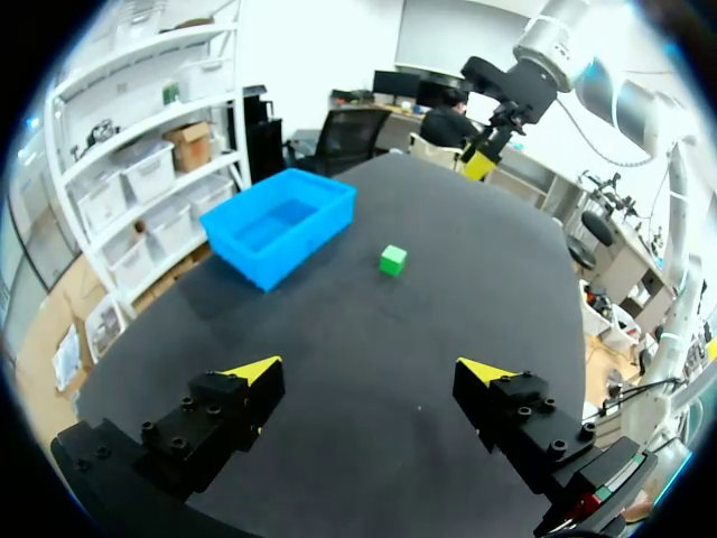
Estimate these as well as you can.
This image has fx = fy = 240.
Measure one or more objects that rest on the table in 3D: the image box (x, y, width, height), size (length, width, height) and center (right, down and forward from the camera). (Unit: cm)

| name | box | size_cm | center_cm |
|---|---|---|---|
| green cube | [380, 245, 27, 32] | [3.4, 3.1, 2.9] | [5.3, -1.0, 35.8] |

